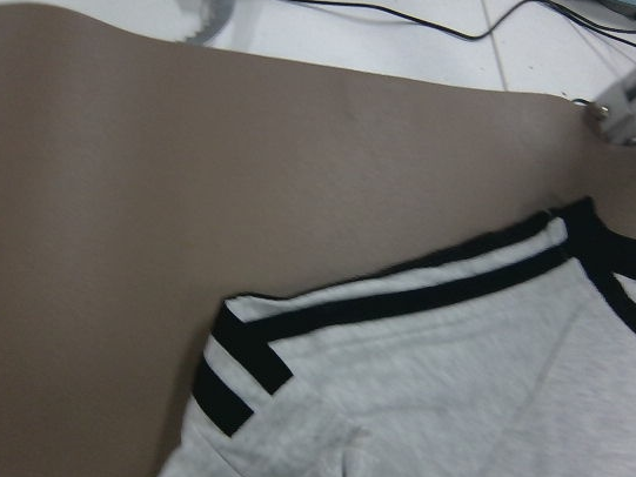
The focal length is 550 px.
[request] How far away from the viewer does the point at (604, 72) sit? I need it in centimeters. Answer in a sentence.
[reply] The point at (604, 72) lies at roughly 56.3cm from the camera.
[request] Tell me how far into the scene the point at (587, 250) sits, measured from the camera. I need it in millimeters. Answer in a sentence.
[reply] The depth of the point at (587, 250) is 298mm.
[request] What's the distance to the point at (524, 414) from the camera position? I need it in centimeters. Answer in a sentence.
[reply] The distance between the lens and the point at (524, 414) is 24.8cm.
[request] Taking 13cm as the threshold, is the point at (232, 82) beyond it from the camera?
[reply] Yes
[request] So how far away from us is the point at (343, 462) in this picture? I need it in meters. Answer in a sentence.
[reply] The distance from the camera to the point at (343, 462) is 0.199m.
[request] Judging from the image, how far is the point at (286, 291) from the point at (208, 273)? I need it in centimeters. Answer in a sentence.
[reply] In the real scene, the point at (286, 291) and the point at (208, 273) are separated by 3.5cm, point to point.
